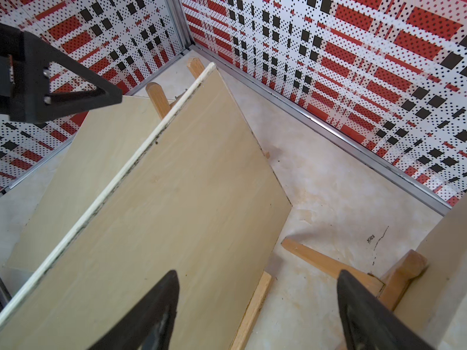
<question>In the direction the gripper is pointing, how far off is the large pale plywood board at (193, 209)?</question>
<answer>4.0 inches</answer>
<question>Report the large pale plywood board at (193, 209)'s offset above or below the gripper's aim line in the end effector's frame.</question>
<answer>1.3 inches down</answer>
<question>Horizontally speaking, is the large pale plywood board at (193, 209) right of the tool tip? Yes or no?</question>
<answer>no</answer>
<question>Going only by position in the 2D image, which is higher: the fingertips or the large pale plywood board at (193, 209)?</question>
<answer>the large pale plywood board at (193, 209)</answer>
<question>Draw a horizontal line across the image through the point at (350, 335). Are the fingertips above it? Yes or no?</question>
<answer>yes</answer>
